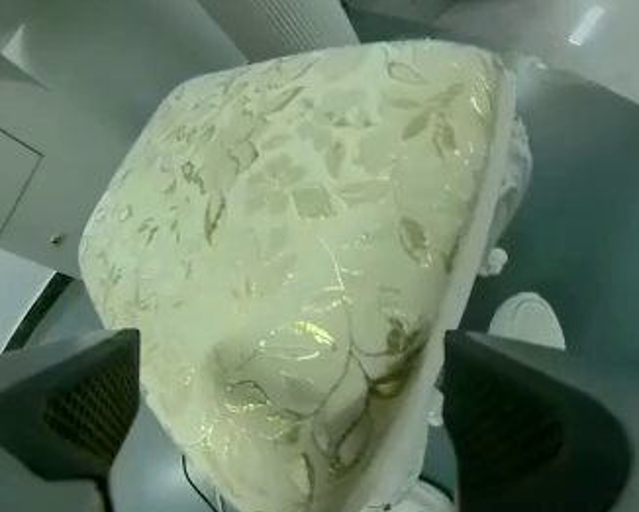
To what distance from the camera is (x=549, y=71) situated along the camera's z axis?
417 mm

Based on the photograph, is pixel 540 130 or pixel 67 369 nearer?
pixel 67 369

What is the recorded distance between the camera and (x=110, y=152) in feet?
1.82

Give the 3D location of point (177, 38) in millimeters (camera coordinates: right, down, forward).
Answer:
(-449, -681, 705)

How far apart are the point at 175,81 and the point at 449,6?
1.26m

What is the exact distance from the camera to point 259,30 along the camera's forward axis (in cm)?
50.6

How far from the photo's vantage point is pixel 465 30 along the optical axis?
3.137ft

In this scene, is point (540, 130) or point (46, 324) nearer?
point (540, 130)

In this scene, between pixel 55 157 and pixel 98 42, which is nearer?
pixel 55 157

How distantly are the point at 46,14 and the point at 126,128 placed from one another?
18.14 inches

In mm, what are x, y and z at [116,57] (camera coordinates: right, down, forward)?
(-632, -594, 652)

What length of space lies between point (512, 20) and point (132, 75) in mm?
1485

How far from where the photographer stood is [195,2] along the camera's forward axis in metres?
0.65

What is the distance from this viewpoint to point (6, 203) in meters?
0.37

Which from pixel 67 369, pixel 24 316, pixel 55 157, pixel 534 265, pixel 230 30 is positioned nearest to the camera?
pixel 67 369

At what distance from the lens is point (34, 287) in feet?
3.51

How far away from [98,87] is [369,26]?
36.10 inches

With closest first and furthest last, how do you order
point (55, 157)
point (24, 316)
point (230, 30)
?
1. point (55, 157)
2. point (230, 30)
3. point (24, 316)

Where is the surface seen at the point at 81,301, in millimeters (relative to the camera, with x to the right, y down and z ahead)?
(-1008, 244, 1063)

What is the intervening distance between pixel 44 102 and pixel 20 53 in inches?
16.79

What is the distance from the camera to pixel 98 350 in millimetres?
64

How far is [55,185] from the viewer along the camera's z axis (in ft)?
1.44

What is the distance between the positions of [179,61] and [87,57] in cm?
30.4
